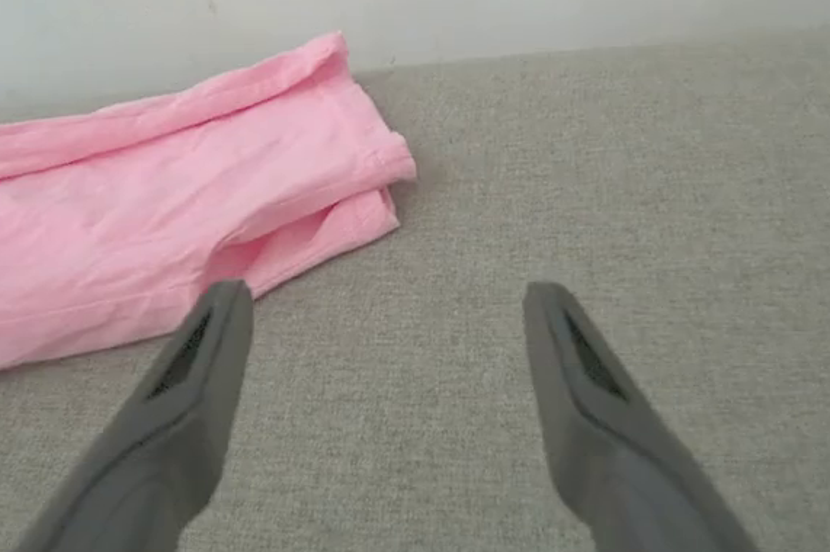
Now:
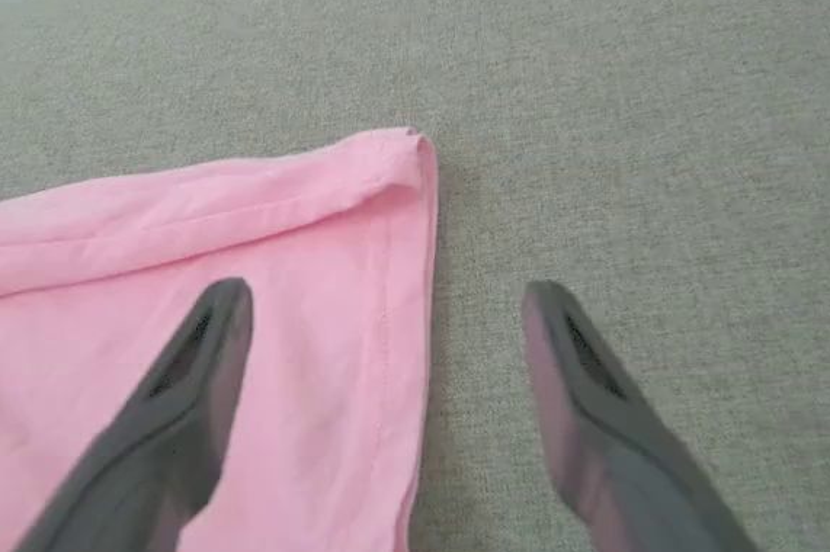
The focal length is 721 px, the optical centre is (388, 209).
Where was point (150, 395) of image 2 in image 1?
on the gripper
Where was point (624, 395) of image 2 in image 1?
on the gripper
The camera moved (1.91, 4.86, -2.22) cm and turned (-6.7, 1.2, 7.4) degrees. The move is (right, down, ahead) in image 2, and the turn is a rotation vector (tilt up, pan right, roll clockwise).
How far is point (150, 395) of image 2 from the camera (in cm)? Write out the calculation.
In image 1: it moves with the camera, so can't triangulate
Estimated depth ~ 8.5 cm
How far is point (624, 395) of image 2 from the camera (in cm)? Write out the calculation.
In image 1: it moves with the camera, so can't triangulate
Estimated depth ~ 8.8 cm
